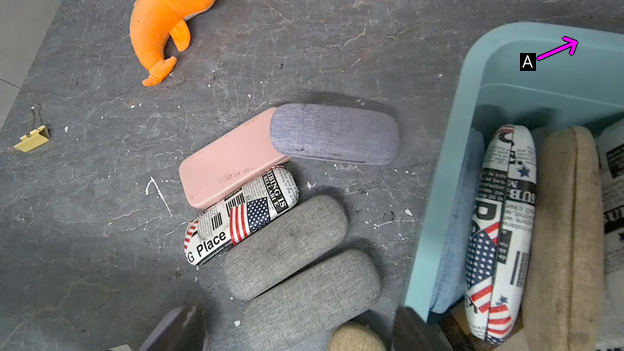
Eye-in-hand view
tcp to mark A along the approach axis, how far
140 millimeters
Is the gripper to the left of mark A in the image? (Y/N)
Y
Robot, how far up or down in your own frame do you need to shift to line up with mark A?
Up 64 millimeters
